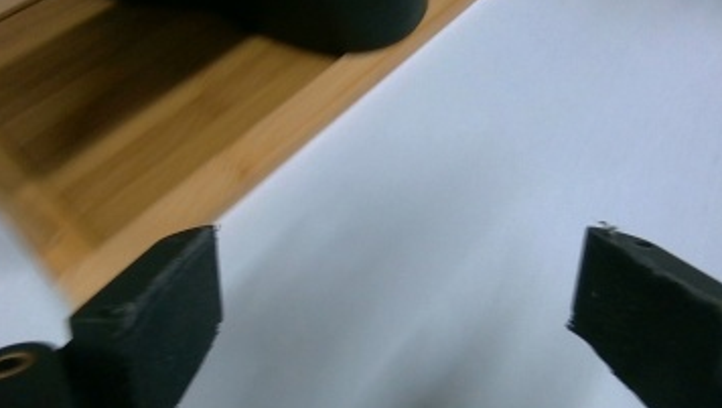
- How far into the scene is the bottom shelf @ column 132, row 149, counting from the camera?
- approx. 205 millimeters
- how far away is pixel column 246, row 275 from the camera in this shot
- approx. 172 millimeters
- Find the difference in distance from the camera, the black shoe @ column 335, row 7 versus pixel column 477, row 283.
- approx. 42 millimeters
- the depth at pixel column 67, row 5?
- approx. 271 millimeters
